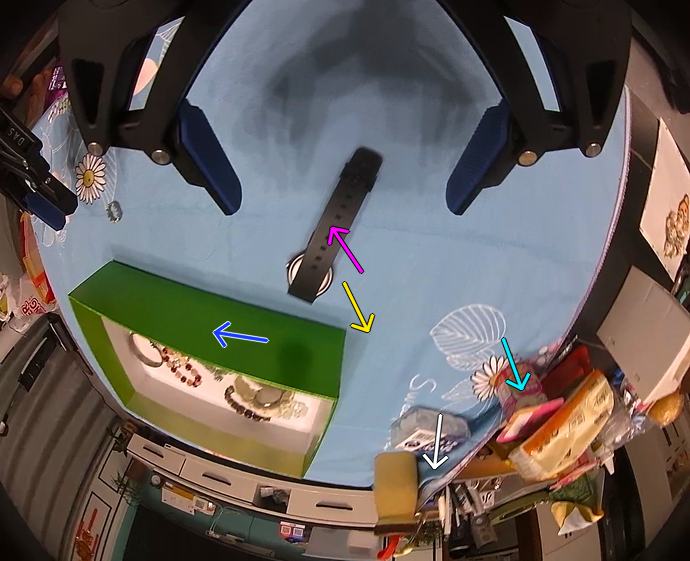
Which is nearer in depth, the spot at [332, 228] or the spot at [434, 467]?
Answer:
The spot at [332, 228].
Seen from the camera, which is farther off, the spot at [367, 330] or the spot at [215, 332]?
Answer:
The spot at [367, 330].
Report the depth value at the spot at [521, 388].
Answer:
8.2 in.
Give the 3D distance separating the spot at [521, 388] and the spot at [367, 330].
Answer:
6.7 in.
